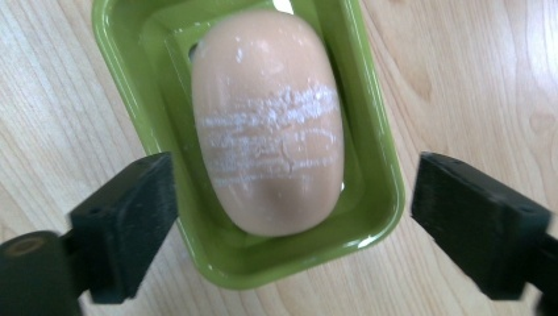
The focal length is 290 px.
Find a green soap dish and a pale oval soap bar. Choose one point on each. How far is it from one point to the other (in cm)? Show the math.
Green soap dish: at (378, 163), depth ≈ 12.0 cm
Pale oval soap bar: at (267, 119), depth ≈ 10.4 cm
Offset across the image ≈ 4.9 cm
Depth offset = 12.0 - 10.4 = 1.6 cm
Total distance = √(offset across the image² + depth offset²) = √(4.9² + 1.6²) = 5.2 cm
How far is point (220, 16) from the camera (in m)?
0.121
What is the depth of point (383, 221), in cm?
12.0
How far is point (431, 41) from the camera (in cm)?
14.5
